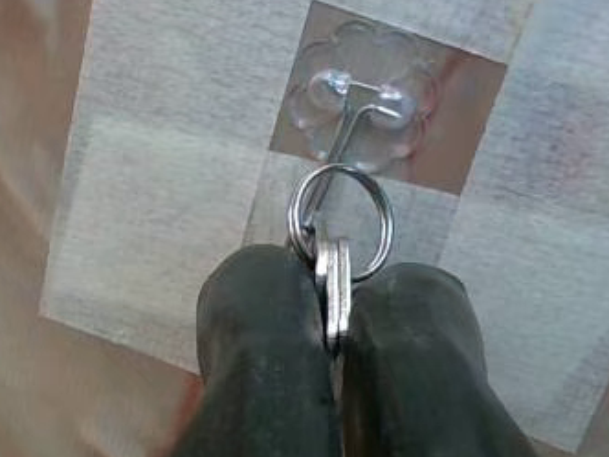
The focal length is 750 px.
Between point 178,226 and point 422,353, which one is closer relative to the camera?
point 422,353

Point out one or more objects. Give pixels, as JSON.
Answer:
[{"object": "clear hook", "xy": [360, 111]}, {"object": "silver key ring", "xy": [343, 221]}]

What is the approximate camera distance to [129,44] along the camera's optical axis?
0.115 m

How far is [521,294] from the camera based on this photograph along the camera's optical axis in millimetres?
120

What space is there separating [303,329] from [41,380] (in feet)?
0.232

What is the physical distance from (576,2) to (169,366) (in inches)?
3.47

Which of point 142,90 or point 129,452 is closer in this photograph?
point 142,90

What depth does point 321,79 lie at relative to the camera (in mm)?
113

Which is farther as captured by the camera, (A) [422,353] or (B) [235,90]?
(B) [235,90]

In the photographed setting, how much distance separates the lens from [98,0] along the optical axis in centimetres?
11.4

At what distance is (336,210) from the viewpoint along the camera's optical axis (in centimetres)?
11.9

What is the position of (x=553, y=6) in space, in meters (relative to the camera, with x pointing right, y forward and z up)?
(0.034, 0.106, 0.031)

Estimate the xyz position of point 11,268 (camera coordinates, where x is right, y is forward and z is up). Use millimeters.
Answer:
(-53, 132, -7)

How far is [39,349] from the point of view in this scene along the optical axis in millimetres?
137

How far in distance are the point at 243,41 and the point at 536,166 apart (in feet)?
0.157

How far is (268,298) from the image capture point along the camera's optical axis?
0.330ft

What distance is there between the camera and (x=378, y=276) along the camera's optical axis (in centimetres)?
11.6

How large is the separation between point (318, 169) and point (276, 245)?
0.046ft
